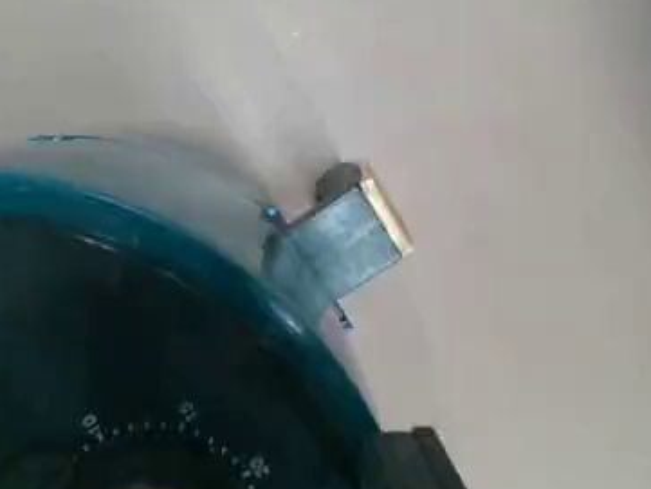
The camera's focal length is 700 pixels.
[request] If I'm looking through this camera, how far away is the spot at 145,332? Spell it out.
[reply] fifteen centimetres
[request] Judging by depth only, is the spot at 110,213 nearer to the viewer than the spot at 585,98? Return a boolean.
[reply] true
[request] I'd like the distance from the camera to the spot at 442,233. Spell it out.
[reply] forty-three centimetres
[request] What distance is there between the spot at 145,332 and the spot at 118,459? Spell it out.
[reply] three centimetres
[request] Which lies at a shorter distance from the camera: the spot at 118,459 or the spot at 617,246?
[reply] the spot at 118,459
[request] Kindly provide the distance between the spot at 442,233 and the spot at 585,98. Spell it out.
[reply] twelve centimetres
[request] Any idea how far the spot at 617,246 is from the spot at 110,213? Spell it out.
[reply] thirty-seven centimetres
